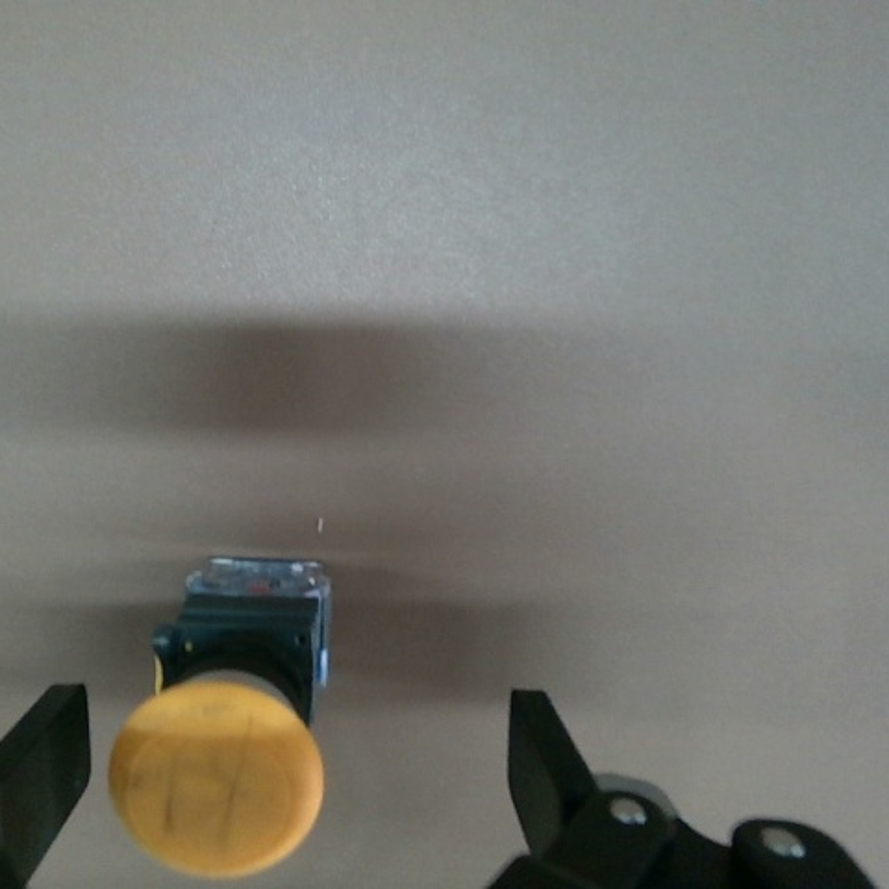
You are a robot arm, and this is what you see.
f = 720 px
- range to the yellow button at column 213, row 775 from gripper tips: 44 millimeters
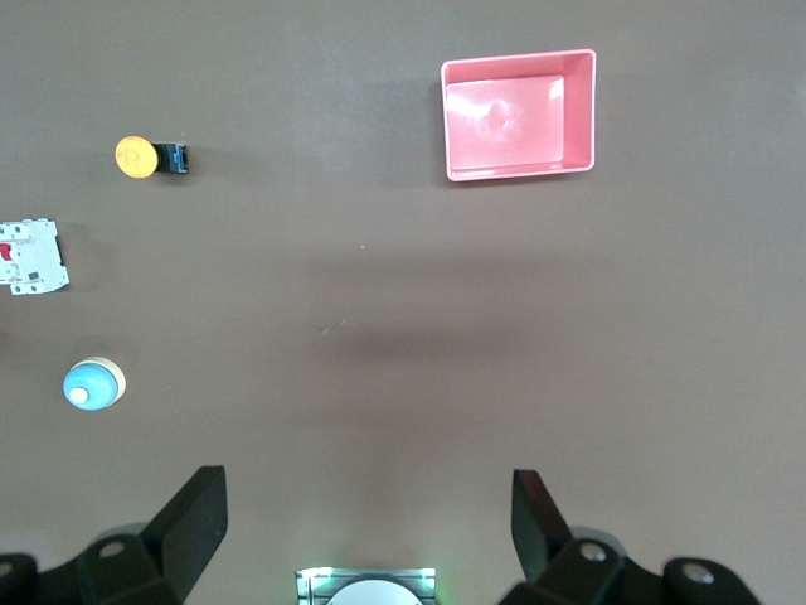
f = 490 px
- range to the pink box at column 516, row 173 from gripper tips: 424 millimeters
